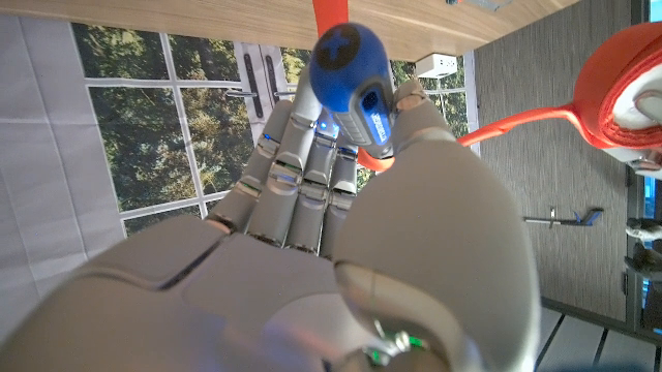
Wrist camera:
Q1. Find the depth of the spot at column 226, row 164. In inches, please.
A1. 17.9

Q2. the depth at the blue screwdriver handle at column 354, row 74? In inches, please.
A2. 3.3

Q3. I need to know if the spot at column 469, row 69 is closer than 50 inches to the camera.
A3. yes

Q4. Range to the spot at column 421, row 44? In inches, please.
A4. 26.0

Q5. Need the farther of the spot at column 444, row 82 and the spot at column 94, row 55 from the camera.
A5. spot at column 444, row 82

